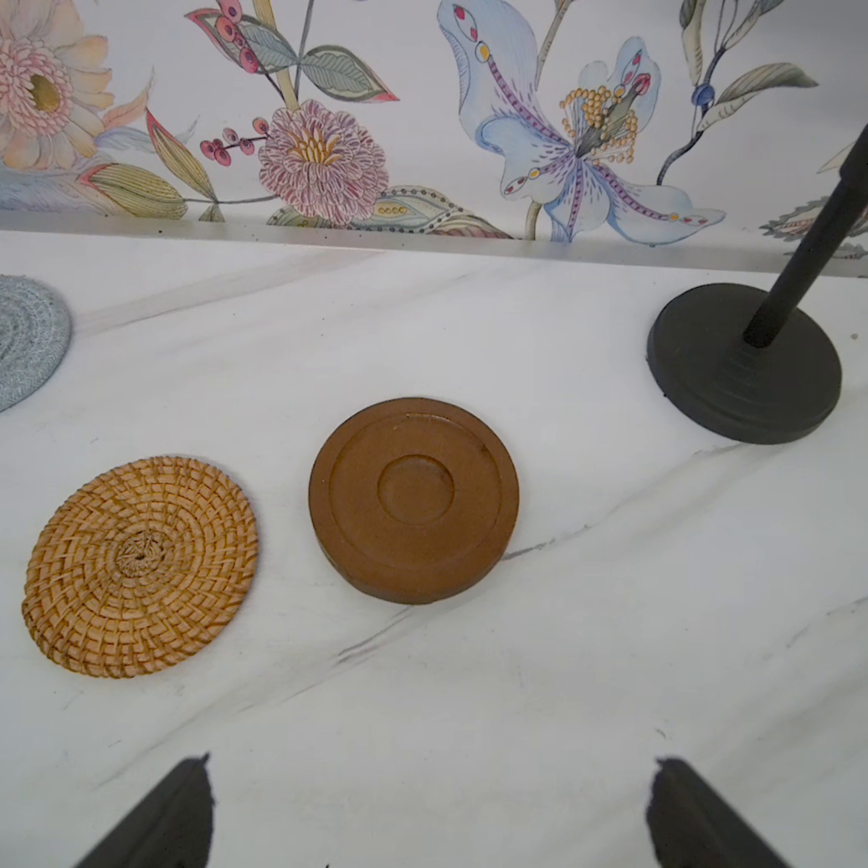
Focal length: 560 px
<question>If this photo were flipped top-to-bottom, on which side would the tan coaster @ column 144, row 556 appear, right or left?
(1) left
(2) right</question>
<answer>(1)</answer>
<question>Would rotating the camera to the right push the tan coaster @ column 144, row 556 further from the centre of view?
(1) yes
(2) no</question>
<answer>(1)</answer>
